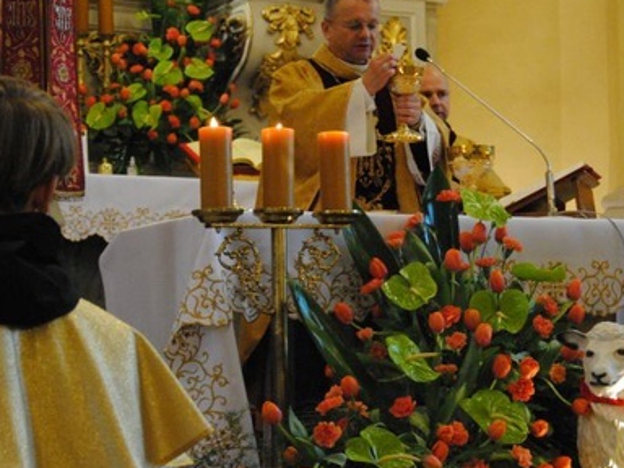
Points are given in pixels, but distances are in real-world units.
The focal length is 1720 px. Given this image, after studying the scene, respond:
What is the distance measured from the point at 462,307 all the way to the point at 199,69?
330 cm

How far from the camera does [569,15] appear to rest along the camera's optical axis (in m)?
9.63

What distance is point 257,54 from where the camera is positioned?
7.57m

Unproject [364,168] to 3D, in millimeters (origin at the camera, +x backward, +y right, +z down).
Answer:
(-5671, 174, -217)

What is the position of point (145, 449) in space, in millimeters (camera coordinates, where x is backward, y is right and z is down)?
(-2548, -244, 316)

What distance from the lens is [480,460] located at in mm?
3809

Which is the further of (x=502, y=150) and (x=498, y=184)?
(x=502, y=150)

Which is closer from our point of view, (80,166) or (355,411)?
(355,411)

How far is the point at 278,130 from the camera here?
407cm

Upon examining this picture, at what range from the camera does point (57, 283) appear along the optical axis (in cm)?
250

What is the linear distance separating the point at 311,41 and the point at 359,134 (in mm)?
2635

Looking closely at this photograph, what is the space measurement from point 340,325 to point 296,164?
129 cm

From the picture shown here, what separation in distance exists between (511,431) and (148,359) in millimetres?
1447

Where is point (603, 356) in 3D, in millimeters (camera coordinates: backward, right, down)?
(-3937, 671, 283)

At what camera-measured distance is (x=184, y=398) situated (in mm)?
2586

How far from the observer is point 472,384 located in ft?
12.9

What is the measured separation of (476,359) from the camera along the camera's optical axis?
392 centimetres

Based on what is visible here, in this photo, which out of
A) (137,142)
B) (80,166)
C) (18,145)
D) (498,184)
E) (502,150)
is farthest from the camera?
(502,150)

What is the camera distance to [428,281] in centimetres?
406

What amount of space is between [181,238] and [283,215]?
492mm

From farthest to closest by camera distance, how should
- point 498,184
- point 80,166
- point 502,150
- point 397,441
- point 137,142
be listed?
point 502,150
point 137,142
point 498,184
point 80,166
point 397,441

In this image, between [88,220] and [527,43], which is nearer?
[88,220]

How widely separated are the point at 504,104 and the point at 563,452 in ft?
17.7
